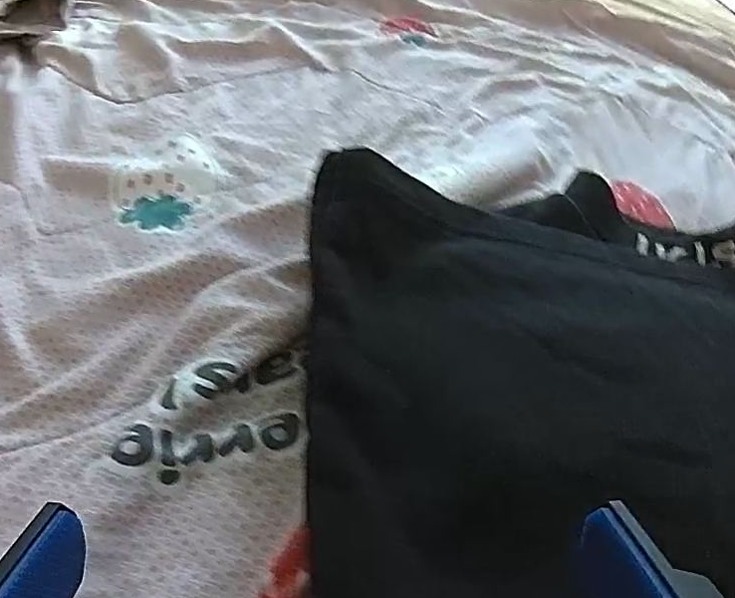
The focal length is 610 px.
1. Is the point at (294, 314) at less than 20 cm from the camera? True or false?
false
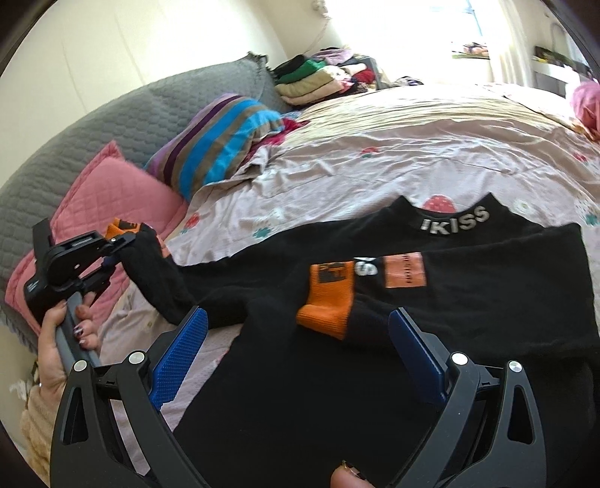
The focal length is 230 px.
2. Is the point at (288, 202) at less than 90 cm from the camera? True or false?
true
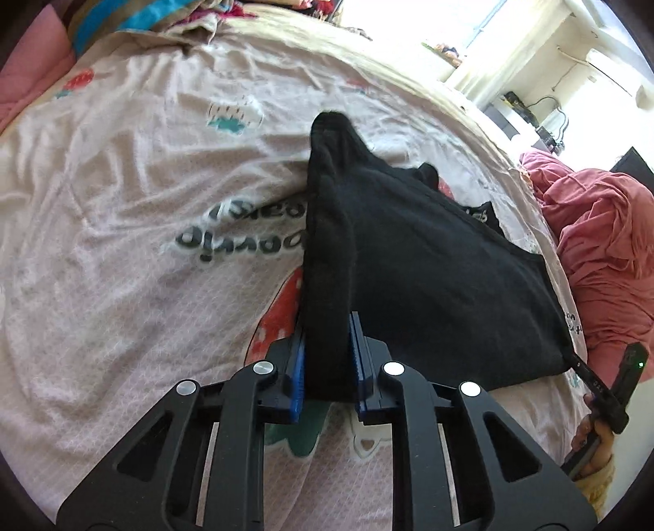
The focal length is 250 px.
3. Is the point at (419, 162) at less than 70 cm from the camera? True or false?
true
